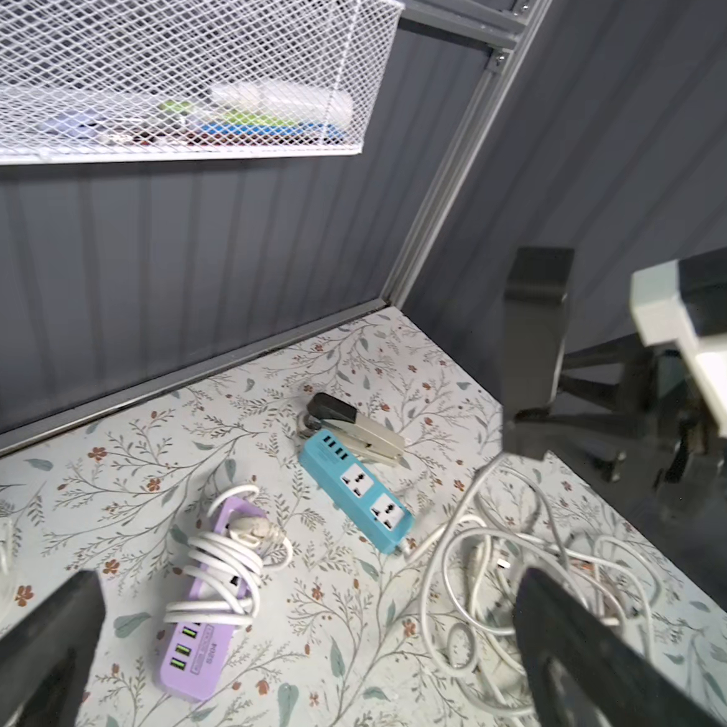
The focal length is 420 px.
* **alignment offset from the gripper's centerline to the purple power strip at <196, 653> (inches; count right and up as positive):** -4, -11
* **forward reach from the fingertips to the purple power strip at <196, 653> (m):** 0.14
